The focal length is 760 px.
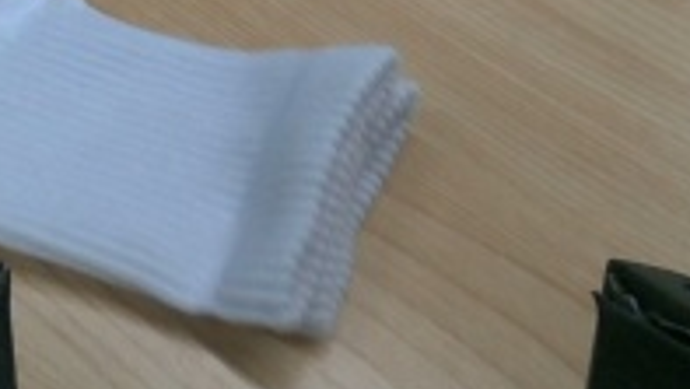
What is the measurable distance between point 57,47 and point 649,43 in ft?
0.524

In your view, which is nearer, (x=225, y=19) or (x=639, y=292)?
(x=639, y=292)

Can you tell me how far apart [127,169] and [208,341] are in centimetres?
4.6

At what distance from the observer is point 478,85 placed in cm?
21.1

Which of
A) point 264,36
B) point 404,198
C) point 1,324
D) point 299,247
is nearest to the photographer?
point 1,324

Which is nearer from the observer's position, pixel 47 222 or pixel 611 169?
pixel 47 222

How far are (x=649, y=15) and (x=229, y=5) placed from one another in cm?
11.8

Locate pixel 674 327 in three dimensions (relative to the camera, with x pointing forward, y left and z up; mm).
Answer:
(88, -35, -15)

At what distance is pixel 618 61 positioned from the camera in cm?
22.0

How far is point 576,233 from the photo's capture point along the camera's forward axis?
18.6cm

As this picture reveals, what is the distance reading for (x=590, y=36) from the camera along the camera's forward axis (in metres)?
0.225

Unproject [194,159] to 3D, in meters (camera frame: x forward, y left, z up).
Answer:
(0.177, 0.036, 0.008)

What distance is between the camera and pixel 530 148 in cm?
20.0

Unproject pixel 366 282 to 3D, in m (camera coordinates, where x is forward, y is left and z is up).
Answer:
(0.174, -0.004, -0.020)

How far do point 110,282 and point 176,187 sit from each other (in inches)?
1.05

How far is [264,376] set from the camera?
0.158 metres

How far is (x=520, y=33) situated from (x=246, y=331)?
0.117m

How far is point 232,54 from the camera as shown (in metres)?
0.197

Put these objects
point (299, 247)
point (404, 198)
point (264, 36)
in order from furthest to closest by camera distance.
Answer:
point (264, 36) > point (404, 198) > point (299, 247)

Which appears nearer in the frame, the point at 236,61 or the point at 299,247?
the point at 299,247

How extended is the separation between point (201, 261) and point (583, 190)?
9.4 centimetres

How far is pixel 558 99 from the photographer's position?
21.0 centimetres

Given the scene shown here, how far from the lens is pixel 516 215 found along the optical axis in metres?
0.188
